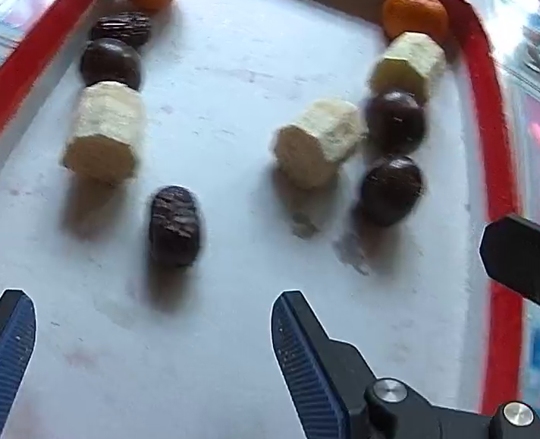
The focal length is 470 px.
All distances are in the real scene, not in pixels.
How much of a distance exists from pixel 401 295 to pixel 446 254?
0.106 feet

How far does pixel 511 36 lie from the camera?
12.29 inches

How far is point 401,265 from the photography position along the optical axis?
18.0cm

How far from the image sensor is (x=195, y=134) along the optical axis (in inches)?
7.01

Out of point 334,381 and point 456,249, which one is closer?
point 334,381

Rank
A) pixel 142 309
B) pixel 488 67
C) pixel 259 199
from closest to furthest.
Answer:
pixel 142 309
pixel 259 199
pixel 488 67

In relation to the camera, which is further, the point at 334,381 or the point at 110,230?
the point at 110,230

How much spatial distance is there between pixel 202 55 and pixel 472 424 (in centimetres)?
17.8

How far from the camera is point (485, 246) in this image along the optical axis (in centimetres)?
12.4

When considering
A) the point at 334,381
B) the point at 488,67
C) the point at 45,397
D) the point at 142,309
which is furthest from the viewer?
the point at 488,67

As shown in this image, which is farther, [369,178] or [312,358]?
[369,178]

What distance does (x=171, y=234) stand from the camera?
139 mm

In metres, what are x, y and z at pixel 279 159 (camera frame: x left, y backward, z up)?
(-0.004, -0.177, 0.023)

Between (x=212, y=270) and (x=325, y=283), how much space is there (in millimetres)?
41

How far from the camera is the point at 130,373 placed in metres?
0.13

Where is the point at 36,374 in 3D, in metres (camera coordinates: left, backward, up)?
(0.067, -0.123, -0.049)

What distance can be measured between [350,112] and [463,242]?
0.260ft

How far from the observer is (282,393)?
0.14 metres

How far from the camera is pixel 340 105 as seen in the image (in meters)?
0.17

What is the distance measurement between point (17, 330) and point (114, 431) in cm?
4.8

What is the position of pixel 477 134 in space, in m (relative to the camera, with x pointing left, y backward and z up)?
(-0.109, -0.223, 0.040)

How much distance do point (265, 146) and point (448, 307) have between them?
0.10m

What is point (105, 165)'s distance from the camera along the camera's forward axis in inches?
5.73
